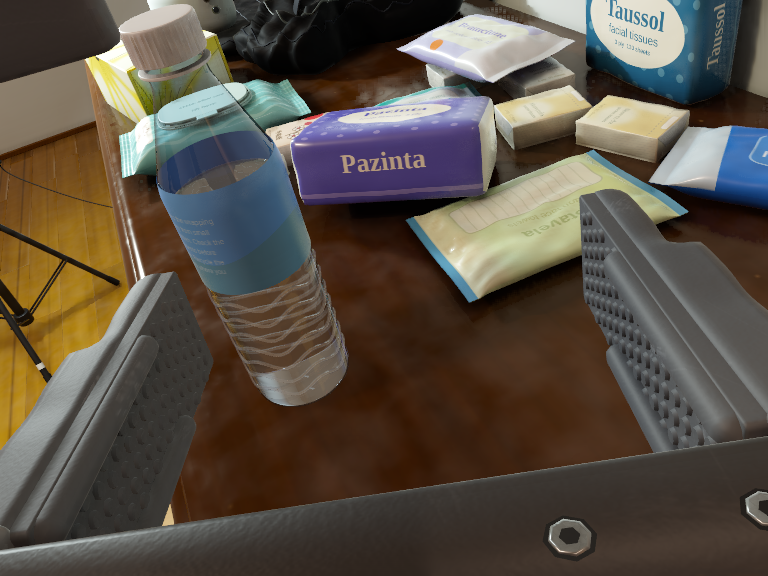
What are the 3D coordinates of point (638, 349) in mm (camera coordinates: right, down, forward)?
(47, 11, 117)

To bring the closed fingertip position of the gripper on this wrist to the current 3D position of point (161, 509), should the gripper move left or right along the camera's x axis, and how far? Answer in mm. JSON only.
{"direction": "left", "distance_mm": 42}

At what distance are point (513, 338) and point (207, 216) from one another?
0.667ft

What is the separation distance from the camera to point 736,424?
0.260 feet

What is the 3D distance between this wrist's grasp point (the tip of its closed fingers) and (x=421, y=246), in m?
0.337

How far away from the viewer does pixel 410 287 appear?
1.488 feet

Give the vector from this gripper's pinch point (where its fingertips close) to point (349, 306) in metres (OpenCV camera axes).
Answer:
(-0.024, 0.014, 0.298)

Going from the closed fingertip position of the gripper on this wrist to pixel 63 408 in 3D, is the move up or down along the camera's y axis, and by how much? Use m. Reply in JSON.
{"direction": "down", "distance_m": 0.022}

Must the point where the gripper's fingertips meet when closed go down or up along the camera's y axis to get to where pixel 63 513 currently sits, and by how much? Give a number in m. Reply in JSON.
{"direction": "down", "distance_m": 0.034}

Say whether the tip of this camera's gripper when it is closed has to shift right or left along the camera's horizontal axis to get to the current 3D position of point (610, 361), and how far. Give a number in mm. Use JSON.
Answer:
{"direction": "right", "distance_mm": 46}

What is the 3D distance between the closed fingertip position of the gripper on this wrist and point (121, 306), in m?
0.060

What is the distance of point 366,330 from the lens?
42.9 centimetres

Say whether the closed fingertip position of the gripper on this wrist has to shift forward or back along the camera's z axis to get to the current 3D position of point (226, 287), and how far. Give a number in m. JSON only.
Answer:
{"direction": "forward", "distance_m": 0.170}

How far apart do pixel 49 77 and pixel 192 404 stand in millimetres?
2886

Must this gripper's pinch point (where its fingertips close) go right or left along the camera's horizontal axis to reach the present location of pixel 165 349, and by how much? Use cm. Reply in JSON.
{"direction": "left", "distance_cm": 4.7}

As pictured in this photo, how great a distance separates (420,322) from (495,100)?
1.072 feet

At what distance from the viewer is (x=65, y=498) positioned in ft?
0.304

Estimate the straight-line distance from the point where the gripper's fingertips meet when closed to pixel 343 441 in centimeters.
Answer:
22.8

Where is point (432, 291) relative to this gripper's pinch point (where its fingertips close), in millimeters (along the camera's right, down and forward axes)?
(34, 4, 292)

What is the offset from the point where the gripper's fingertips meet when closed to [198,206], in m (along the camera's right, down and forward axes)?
(-0.085, -0.037, 0.138)
